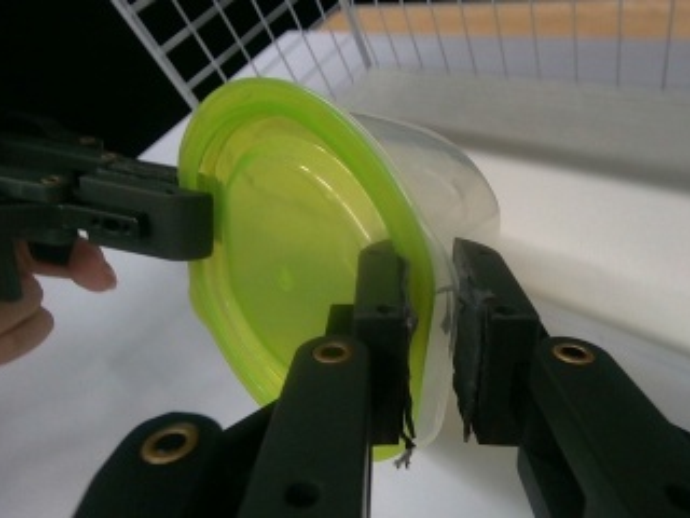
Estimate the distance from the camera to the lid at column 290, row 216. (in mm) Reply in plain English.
Close to 135 millimetres.
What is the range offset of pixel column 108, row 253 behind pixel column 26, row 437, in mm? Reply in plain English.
Around 107 millimetres deeper.
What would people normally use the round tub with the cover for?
Storing food
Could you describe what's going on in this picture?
Black gripper jaws in the foreground are around the edge of a clear, round container with a bright green lid, which is tipped on its side. Another black gripper reaches in from the left, with a person's fingers visible below it. Behind them are a white wire rack or basket and a pale surface.
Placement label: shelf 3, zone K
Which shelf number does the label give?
The label gives shelf 3.
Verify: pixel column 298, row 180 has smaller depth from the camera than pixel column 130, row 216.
Yes
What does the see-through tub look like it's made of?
It looks like it's made of clear plastic.
